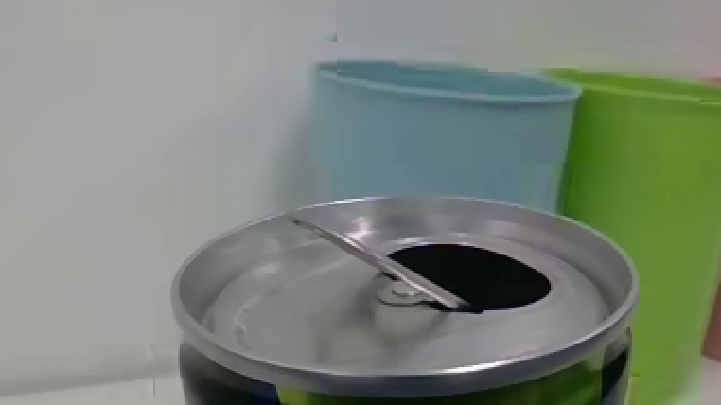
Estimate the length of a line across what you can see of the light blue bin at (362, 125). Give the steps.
Physical size: about 14.9 cm
Edge pixels: (315, 127), (568, 140)
Apparent size = sqrt((568 - 315)^2 + (140 - 127)^2) = 253 px
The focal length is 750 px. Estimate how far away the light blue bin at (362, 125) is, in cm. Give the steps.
Depth = focal length * physical size / apparent size = 750 * 14.9 / 253 = 44.2 cm
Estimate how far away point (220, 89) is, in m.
0.485
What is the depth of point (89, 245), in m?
0.488
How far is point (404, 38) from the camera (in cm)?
52.3
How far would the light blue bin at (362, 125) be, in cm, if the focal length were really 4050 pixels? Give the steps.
Depth = focal length * physical size / apparent size = 4050 * 14.9 / 253 = 238.5 cm
